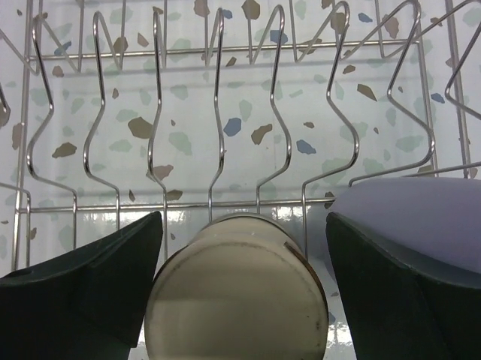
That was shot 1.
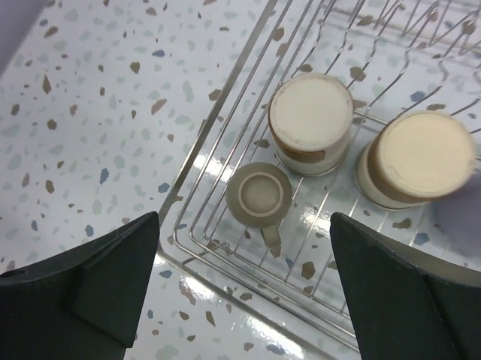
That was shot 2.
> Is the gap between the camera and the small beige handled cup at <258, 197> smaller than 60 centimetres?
yes
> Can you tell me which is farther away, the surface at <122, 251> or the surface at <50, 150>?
the surface at <50, 150>
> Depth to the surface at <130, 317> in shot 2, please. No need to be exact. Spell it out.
eleven centimetres
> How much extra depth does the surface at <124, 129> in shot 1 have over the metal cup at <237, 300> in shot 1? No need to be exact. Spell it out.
thirteen centimetres
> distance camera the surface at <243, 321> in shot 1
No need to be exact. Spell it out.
ten centimetres
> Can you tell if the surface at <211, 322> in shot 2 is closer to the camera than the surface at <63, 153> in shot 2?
yes
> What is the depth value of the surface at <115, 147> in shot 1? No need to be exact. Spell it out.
twenty-three centimetres
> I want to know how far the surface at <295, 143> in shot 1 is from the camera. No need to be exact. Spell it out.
twenty-two centimetres
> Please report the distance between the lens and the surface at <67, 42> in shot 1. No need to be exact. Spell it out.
twenty-four centimetres
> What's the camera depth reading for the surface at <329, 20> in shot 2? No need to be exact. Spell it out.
thirty-seven centimetres
